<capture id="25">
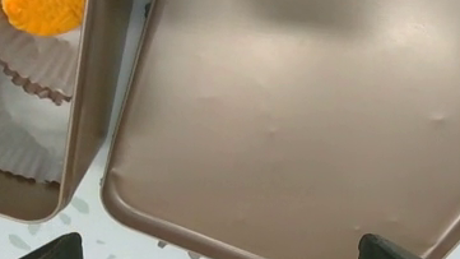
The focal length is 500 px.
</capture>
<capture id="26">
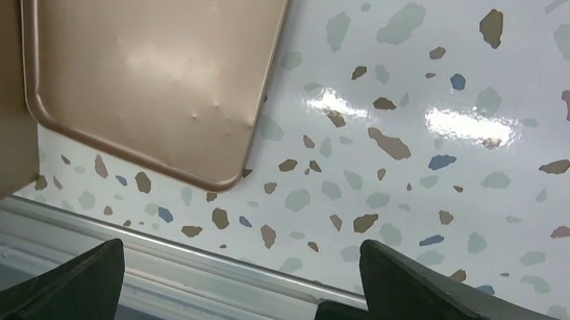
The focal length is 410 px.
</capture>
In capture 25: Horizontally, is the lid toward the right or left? Right.
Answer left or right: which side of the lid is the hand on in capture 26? Right.
